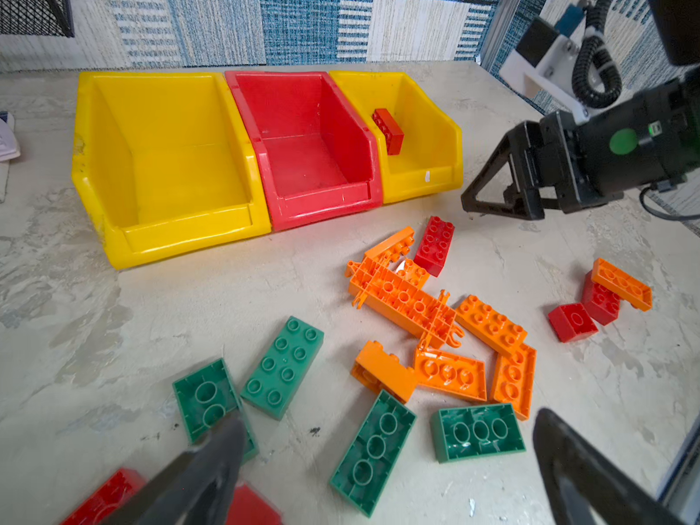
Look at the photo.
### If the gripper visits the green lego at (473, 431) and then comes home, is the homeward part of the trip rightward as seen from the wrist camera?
no

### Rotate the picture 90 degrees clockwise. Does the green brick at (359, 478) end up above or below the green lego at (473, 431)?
above

